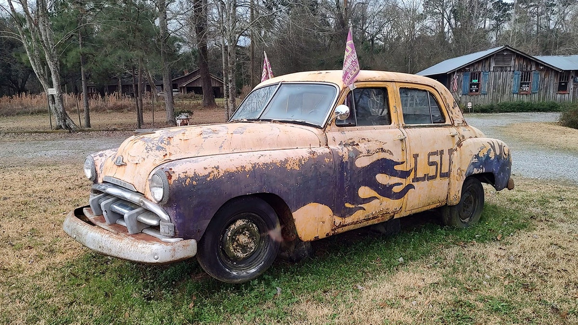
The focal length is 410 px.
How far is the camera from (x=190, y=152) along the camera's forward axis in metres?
3.27

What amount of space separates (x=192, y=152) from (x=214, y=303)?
1.26 m

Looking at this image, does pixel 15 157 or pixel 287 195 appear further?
pixel 15 157

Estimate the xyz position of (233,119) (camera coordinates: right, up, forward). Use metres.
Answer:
(-0.65, 0.50, 4.73)

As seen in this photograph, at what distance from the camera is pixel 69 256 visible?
13.9 feet

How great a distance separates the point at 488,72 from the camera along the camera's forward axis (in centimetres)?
2931

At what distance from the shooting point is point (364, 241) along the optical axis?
4.68 metres

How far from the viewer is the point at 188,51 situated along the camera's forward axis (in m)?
19.8

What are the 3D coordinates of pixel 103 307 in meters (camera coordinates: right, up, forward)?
(-1.50, -1.17, 3.27)

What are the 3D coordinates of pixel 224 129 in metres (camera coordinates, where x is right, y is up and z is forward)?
(-0.59, 0.30, 3.66)

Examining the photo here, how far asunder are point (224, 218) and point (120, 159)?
3.58ft

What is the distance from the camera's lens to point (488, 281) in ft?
12.5

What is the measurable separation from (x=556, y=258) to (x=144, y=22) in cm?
1754

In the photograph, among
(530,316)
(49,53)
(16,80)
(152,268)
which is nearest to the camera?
(530,316)

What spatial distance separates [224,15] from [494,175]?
12902 mm

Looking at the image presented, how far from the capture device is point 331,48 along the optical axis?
3256 centimetres

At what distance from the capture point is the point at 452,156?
15.9 ft

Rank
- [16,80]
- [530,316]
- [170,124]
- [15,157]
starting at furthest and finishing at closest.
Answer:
[16,80]
[170,124]
[15,157]
[530,316]

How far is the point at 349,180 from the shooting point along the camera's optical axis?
3.90 metres

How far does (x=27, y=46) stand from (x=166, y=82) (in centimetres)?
697

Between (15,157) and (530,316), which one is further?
(15,157)

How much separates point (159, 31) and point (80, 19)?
3.20 meters

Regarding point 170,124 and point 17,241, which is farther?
point 170,124
